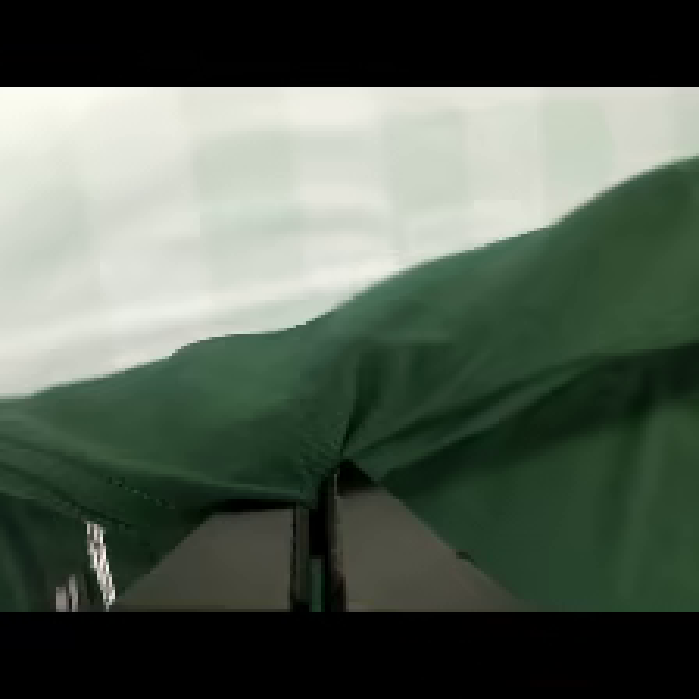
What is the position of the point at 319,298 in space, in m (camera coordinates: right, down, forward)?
(-0.002, -0.025, 0.289)

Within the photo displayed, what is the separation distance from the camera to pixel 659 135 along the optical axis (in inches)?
13.70

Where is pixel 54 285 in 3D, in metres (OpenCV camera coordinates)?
(-0.091, -0.026, 0.253)

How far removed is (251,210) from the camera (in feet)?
0.91

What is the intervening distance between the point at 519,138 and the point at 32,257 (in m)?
0.20

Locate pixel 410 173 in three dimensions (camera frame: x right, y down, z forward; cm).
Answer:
(3.4, -7.6, 30.1)

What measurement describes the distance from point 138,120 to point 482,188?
0.464 feet

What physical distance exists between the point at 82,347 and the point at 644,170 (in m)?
0.26

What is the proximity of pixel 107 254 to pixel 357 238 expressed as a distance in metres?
0.10

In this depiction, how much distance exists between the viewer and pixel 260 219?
27.9 cm

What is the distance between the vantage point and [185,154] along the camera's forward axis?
0.27 meters

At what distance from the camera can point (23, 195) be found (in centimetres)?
24.7

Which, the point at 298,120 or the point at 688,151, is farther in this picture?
the point at 688,151

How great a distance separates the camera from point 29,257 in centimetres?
24.9

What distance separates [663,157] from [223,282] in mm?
219

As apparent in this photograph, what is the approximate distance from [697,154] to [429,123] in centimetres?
14.6

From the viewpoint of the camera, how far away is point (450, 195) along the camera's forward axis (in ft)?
1.01

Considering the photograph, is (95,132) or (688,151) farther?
(688,151)

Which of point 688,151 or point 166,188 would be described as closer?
point 166,188

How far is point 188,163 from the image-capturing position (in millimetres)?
267

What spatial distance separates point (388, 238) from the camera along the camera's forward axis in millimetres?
299
